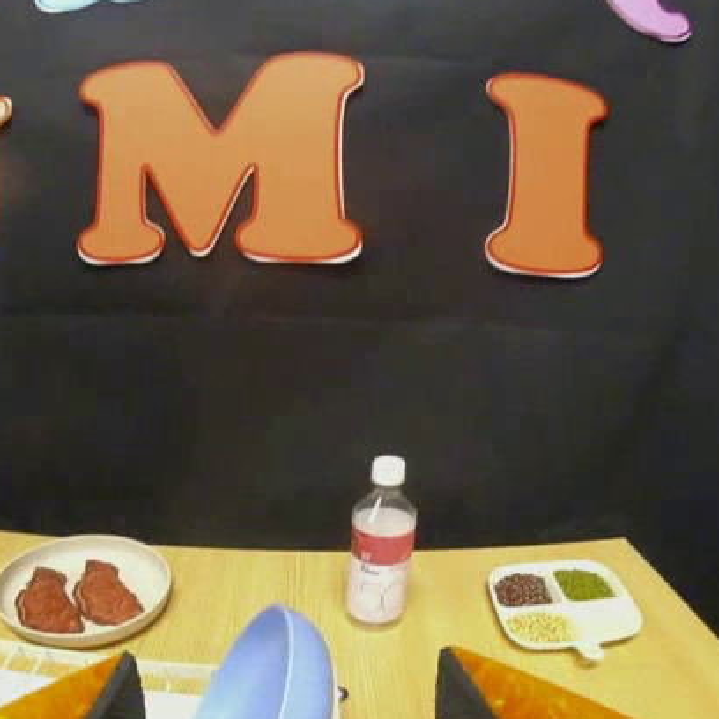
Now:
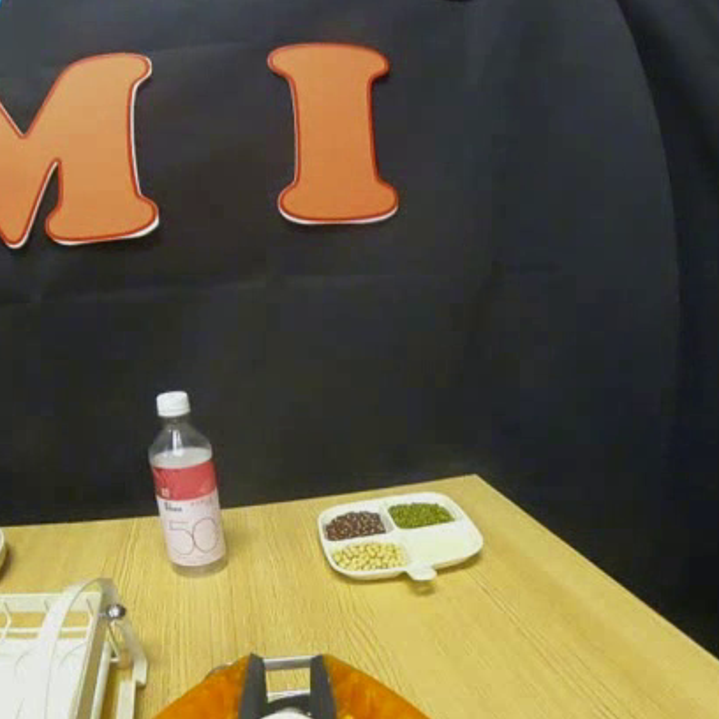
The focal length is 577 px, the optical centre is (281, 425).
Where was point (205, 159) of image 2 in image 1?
[412, 186]
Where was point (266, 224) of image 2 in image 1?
[470, 266]
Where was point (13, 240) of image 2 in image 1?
[197, 247]
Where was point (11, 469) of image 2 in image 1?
[164, 485]
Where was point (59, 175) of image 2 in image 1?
[254, 182]
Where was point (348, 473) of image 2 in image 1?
[512, 529]
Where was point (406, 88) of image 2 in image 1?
[619, 137]
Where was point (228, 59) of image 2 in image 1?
[443, 78]
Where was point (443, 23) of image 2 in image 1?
[656, 69]
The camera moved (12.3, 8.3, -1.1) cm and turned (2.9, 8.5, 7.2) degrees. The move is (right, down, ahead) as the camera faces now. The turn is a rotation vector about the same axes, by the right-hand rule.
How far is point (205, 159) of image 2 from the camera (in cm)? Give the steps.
In image 1: (412, 186)
Lens distortion: too large to triangulate
Depth by eye ≈ 65.3 cm
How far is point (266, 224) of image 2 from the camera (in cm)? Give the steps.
In image 1: (470, 266)
Lens distortion: too large to triangulate
Depth by eye ≈ 68.3 cm
